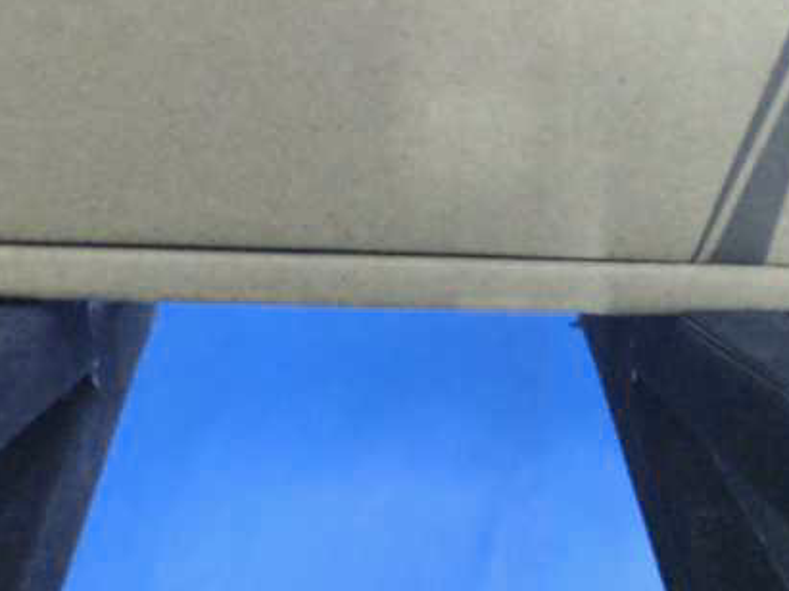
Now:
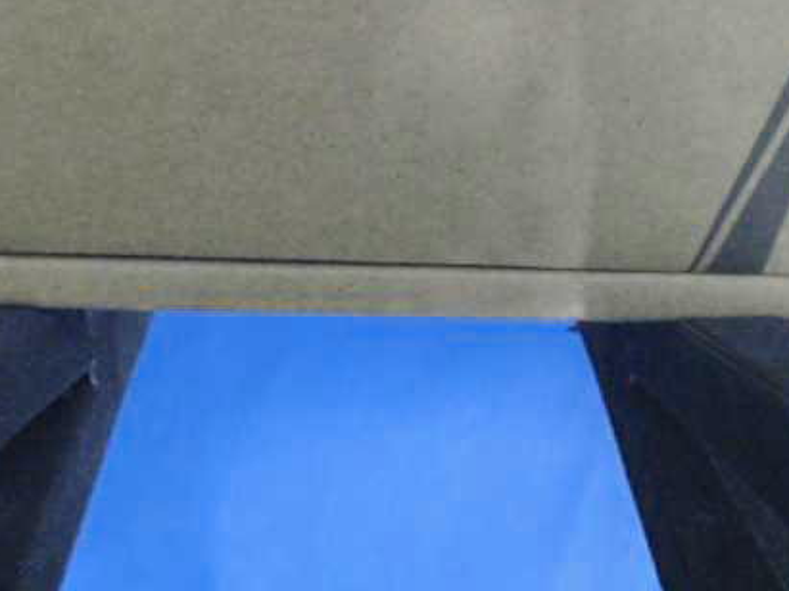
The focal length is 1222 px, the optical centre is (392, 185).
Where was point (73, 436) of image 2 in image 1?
on the gripper
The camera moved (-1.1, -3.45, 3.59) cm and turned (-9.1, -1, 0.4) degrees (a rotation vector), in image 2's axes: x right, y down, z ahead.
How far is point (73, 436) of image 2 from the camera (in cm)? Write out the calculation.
Same point in image 1: it moves with the camera, so can't triangulate
Estimated depth ≈ 12.7 cm
